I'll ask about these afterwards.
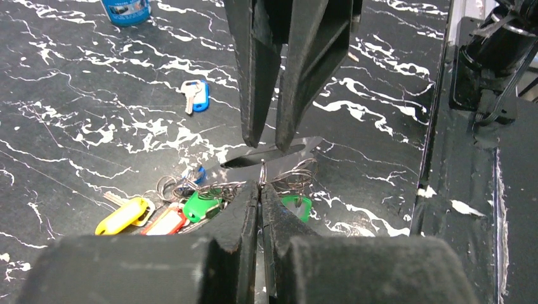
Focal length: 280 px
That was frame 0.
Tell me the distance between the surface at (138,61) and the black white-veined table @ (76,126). Approx. 11.9 cm
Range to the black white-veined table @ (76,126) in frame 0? Approx. 30.0 cm
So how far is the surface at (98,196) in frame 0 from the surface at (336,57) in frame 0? Approx. 24.0 cm
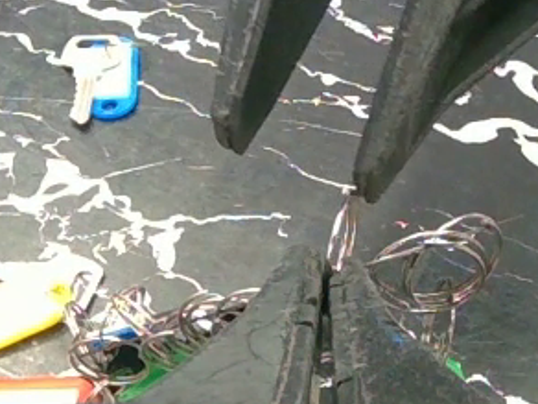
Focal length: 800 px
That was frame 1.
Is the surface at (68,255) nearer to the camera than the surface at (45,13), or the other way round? The surface at (68,255)
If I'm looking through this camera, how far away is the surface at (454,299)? Approx. 28.6 cm
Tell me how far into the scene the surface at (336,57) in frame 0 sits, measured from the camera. Approx. 16.4 cm
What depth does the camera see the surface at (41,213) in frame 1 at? Approx. 30.2 cm
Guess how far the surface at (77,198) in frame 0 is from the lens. Approx. 25.5 cm
